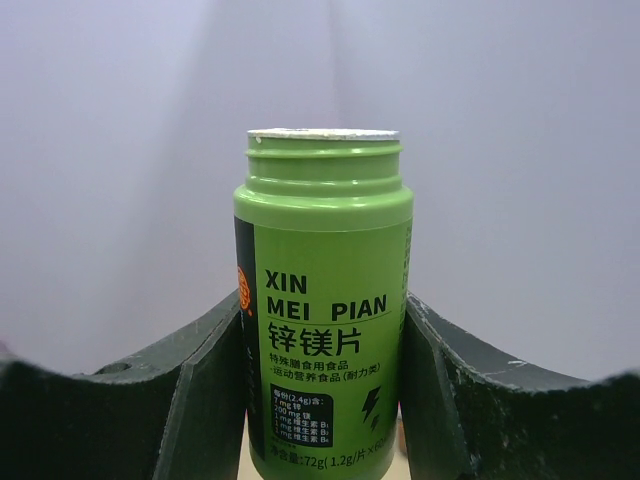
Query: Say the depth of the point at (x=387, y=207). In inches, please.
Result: 3.5 in
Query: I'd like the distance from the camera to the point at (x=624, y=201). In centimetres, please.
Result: 44.5 cm
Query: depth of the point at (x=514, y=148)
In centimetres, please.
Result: 48.1 cm
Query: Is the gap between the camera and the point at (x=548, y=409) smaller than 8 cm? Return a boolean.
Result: true
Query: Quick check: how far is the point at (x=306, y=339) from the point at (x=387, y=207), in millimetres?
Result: 36 mm
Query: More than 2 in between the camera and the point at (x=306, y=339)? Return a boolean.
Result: true
